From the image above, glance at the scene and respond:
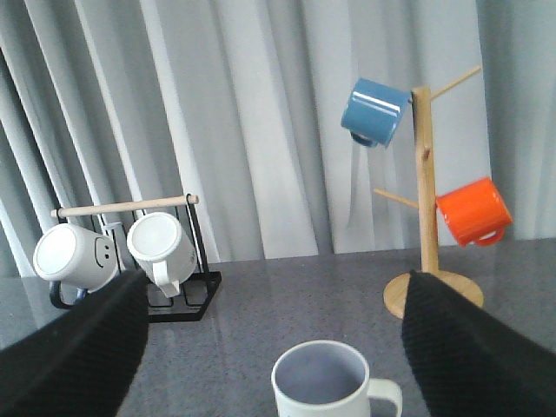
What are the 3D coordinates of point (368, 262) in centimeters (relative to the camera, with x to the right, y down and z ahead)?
(16.2, 11.2, 74.2)

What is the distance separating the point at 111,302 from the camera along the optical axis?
3.62 inches

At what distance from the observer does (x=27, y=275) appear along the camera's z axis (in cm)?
89.0

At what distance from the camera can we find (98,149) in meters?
0.822

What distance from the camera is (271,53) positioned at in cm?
70.3

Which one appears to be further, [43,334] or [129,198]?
[129,198]

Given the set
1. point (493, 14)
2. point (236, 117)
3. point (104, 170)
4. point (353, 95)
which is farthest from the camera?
point (104, 170)

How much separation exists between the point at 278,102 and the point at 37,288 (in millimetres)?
564

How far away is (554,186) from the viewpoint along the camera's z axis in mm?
693

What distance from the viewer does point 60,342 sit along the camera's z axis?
0.076m

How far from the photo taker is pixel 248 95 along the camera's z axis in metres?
0.732

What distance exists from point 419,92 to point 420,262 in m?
0.312

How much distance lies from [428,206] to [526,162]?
0.805 ft

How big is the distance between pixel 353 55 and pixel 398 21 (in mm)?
82

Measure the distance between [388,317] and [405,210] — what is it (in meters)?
0.236

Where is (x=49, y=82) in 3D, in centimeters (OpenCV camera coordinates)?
(-41.0, -21.1, 78.3)

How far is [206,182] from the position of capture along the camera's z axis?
799mm

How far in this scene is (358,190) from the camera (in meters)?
0.755

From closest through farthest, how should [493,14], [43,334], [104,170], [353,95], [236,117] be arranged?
[43,334] < [353,95] < [493,14] < [236,117] < [104,170]

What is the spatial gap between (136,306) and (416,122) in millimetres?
475

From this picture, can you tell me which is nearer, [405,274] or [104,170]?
[405,274]

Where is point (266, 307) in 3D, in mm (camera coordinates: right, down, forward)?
(-14, 167, 658)
